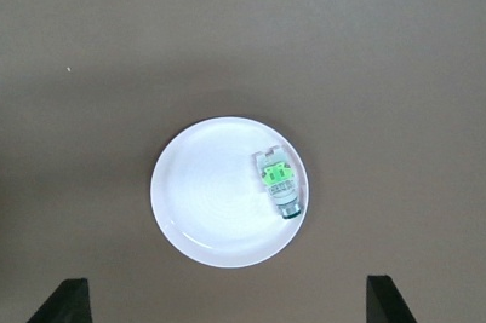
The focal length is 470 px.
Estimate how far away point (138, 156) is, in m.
0.556
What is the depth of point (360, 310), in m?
0.595
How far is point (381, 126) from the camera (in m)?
0.559
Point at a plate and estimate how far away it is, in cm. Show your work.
Position in the image: (215, 211)
Opposite edges: (150, 192), (308, 192)
Apparent size = 308 − 150 = 158 px
Real size ≈ 18.4 cm
Depth = focal length × real size ÷ apparent size = 470 × 18.4 ÷ 158 = 54.7 cm
